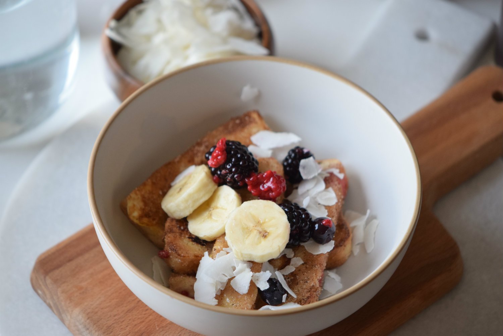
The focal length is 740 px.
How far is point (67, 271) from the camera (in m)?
0.393
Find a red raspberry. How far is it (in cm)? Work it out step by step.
Location: (266, 185)
Opposite edges: (246, 182), (285, 187)
Apparent size = √((285 − 246)² + (187 − 182)²) = 39 px
True size ≈ 2.0 cm
Distance from the camera = focal length × true size ÷ apparent size = 740 × 2.0 ÷ 39 = 37.9 cm
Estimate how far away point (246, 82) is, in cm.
42.0
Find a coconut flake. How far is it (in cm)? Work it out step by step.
Location: (205, 283)
Opposite edges: (204, 252), (208, 303)
Apparent size = √((208 − 204)² + (303 − 252)²) = 51 px
True size ≈ 2.4 cm
Distance from the camera = focal length × true size ÷ apparent size = 740 × 2.4 ÷ 51 = 34.8 cm
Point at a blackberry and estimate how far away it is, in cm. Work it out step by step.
Location: (234, 165)
Opposite edges: (217, 180), (248, 151)
Apparent size = √((248 − 217)² + (180 − 151)²) = 42 px
True size ≈ 2.2 cm
Distance from the camera = focal length × true size ÷ apparent size = 740 × 2.2 ÷ 42 = 38.8 cm
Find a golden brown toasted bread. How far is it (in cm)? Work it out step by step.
Location: (167, 173)
Opposite edges: (130, 220), (255, 111)
Apparent size = √((255 − 130)² + (220 − 111)²) = 166 px
True size ≈ 8.9 cm
Distance from the camera = focal length × true size ÷ apparent size = 740 × 8.9 ÷ 166 = 39.7 cm
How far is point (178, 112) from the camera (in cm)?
41.5
